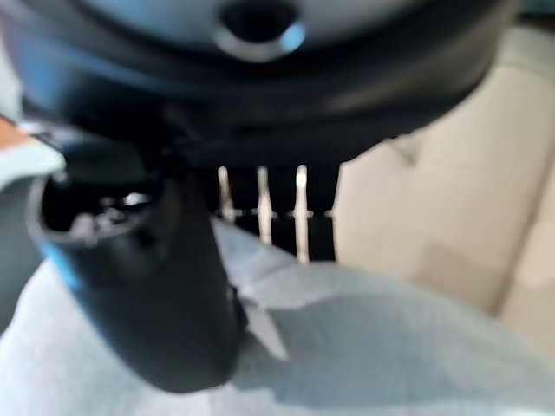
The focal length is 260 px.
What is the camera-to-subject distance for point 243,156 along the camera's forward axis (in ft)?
0.242

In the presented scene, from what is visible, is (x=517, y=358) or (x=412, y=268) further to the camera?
(x=412, y=268)

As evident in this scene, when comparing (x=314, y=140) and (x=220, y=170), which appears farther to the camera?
(x=220, y=170)

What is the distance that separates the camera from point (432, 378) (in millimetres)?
85

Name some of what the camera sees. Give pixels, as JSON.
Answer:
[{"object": "cushion", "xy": [390, 347]}]

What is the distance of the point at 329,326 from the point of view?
0.309ft

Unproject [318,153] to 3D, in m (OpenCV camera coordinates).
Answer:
(0.012, -0.018, 0.074)

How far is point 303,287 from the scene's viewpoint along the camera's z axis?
0.328ft

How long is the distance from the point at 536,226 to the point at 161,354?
427mm

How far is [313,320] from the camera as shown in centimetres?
9.5

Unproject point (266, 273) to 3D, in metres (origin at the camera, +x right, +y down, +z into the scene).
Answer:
(-0.004, 0.023, 0.105)

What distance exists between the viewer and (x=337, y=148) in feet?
0.235

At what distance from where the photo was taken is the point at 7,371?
12.3 centimetres

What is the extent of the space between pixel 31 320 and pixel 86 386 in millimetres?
55

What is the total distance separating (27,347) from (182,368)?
0.101 m

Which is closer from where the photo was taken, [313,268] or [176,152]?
[176,152]

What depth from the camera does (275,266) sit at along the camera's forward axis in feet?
0.349

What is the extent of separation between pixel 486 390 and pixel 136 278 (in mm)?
109
